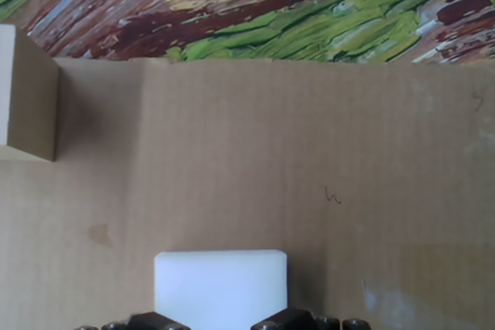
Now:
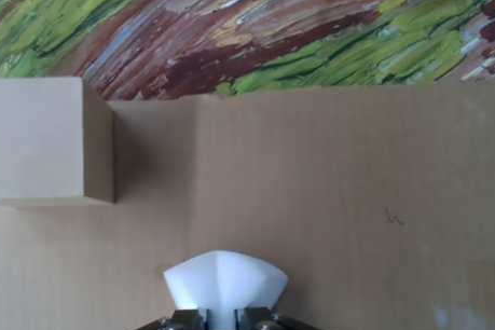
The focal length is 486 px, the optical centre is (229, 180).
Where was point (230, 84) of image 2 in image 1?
[180, 49]
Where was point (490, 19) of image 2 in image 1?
[448, 2]
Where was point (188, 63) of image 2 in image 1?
[140, 24]
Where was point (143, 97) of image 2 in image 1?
[92, 56]
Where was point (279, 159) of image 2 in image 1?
[224, 128]
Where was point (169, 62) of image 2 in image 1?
[121, 22]
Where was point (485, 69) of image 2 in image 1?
[439, 52]
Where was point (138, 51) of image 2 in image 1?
[90, 8]
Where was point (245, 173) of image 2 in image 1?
[188, 140]
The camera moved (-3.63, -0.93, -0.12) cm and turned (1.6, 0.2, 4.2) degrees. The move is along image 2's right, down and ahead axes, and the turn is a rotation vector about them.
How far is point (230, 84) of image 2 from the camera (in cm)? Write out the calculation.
Match in image 1: (180, 49)
Lens distortion: small
With the camera's turn undone = (180, 49) rotated by (-1.6, -0.2, -4.2) degrees = (170, 67)
Parallax in x = 170 - 230 = -60 px
Pixels from centre = 170 - 229 = -59 px
Depth = (focal length * move right - pixels from centre * move ahead) / parallax = (486 * (-3.63) - (-59) * (-0.12)) / (-60) = (-1764.18 - 7.08) / (-60) = -1771.26 / (-60) = 29.5 cm
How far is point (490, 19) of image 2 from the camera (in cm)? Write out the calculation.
Match in image 1: (448, 2)
Lens distortion: small
With the camera's turn undone = (448, 2) rotated by (-1.6, -0.2, -4.2) degrees = (431, 2)
Parallax in x = 431 - 490 = -59 px
Pixels from centre = 431 - 229 = 202 px
Depth = (focal length * move right - pixels from centre * move ahead) / parallax = (486 * (-3.63) - 202 * (-0.12)) / (-59) = (-1764.18 - (-24.24)) / (-59) = -1739.94 / (-59) = 29.5 cm
